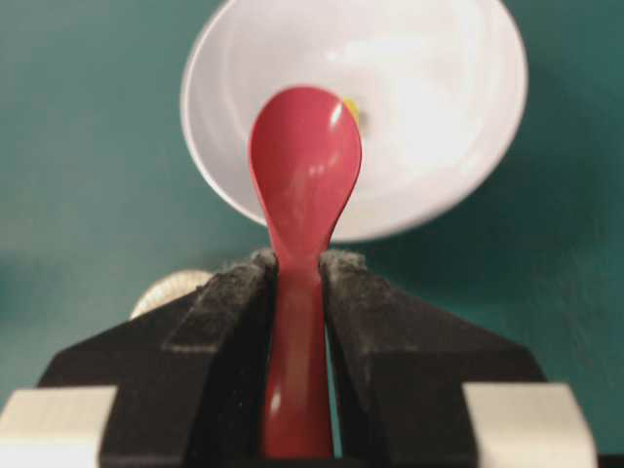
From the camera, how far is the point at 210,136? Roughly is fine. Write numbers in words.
thirty-one centimetres
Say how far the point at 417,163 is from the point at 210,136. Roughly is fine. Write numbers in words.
eleven centimetres
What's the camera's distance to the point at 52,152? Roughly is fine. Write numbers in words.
thirty-eight centimetres
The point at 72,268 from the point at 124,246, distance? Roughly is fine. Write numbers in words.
three centimetres
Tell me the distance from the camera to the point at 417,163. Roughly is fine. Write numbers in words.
thirty-two centimetres
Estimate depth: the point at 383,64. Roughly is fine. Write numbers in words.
thirty-five centimetres
